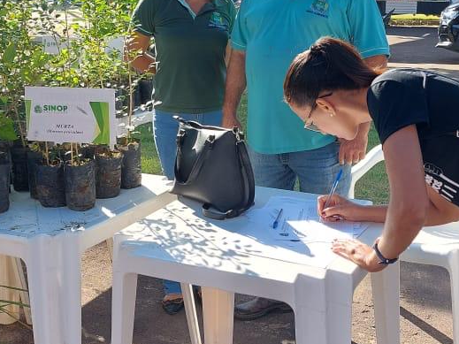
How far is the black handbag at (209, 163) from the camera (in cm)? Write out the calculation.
Edge pixels: (215, 126), (215, 219)
Real span ≈ 28.4 cm
Span in pixels = 219 - 126 = 93 px
Focal length ≈ 700 px
Distance from the camera = focal length × real span / span in pixels = 700 × 28.4 / 93 = 213.8 cm
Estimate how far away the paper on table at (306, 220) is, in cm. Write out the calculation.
Edge pixels: (246, 216), (367, 225)
Real span ≈ 36.1 cm
Span in pixels = √((367 - 246)² + (225 - 216)²) = 121 px
Distance from the camera = focal length × real span / span in pixels = 700 × 36.1 / 121 = 208.8 cm
